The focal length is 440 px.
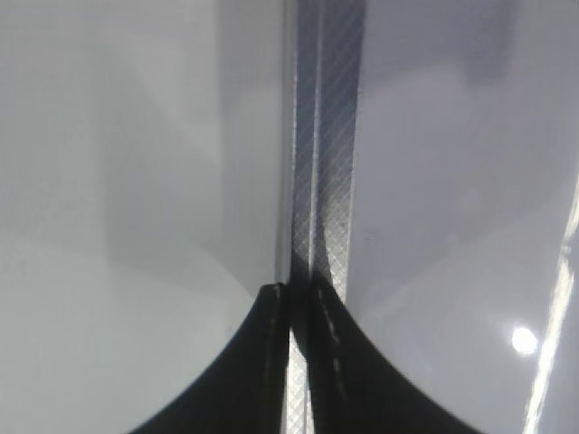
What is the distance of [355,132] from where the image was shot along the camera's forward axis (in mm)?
114

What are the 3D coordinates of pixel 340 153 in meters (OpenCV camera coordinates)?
(0.013, -0.013, 0.115)

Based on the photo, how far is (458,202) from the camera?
0.12 m

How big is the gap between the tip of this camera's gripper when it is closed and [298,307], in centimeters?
0.7

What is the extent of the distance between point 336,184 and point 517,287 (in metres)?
0.07

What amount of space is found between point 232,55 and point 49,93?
44 millimetres

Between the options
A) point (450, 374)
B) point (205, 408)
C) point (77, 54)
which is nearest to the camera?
point (205, 408)

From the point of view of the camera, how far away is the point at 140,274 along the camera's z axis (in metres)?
0.13

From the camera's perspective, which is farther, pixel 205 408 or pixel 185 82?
pixel 185 82

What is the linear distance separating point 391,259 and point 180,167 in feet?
0.21

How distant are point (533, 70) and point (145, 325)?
12.8 cm

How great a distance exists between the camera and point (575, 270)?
0.460ft

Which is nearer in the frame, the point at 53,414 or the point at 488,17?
the point at 488,17

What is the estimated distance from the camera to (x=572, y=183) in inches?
5.07

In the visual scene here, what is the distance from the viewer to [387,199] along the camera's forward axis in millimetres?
122

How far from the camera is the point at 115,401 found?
0.14 metres

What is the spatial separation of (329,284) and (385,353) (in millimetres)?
40

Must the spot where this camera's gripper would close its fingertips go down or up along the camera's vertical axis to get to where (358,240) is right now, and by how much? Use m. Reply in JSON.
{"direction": "up", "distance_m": 0.024}

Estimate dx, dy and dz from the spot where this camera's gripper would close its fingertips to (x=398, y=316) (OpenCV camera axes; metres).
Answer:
(0.031, 0.000, 0.016)

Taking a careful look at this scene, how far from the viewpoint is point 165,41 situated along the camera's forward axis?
0.11m

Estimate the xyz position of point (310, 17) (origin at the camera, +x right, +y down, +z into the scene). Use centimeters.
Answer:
(0.5, -4.3, 10.4)

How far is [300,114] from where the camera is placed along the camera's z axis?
111 mm

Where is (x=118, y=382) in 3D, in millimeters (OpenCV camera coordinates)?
(-52, 55, 138)

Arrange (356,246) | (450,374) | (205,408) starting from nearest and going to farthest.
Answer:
(205,408), (356,246), (450,374)

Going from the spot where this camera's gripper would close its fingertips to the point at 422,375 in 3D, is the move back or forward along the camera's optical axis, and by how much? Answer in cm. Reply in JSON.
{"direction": "forward", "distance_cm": 2.7}

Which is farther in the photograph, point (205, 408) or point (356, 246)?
point (356, 246)

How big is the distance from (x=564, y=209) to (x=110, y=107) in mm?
129
